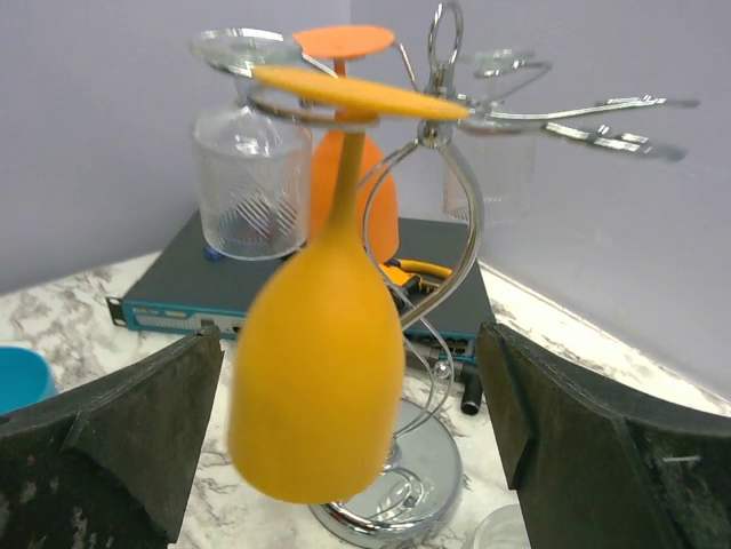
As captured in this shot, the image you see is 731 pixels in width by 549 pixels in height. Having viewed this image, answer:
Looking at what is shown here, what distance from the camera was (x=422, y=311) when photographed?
12.42 inches

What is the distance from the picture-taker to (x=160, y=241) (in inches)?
28.95

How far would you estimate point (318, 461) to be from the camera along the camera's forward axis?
0.182m

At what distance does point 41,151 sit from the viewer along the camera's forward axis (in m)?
0.573

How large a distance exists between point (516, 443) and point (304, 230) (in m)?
0.201

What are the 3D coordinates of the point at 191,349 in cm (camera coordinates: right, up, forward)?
(-5.0, -2.0, 12.6)

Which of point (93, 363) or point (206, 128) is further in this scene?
point (93, 363)

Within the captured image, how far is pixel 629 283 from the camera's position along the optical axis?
0.583 metres

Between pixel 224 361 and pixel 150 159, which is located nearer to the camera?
pixel 224 361

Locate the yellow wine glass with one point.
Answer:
(314, 389)

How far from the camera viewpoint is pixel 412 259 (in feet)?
2.101

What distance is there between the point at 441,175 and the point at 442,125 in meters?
0.540

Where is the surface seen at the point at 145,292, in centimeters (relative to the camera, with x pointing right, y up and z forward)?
(-26.6, -1.7, 53.0)

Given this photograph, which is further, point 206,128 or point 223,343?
point 223,343

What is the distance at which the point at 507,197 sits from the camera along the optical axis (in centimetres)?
33.4

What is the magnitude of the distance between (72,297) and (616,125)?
2.367 ft

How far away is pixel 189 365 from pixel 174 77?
648 millimetres

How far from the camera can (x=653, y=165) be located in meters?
0.523
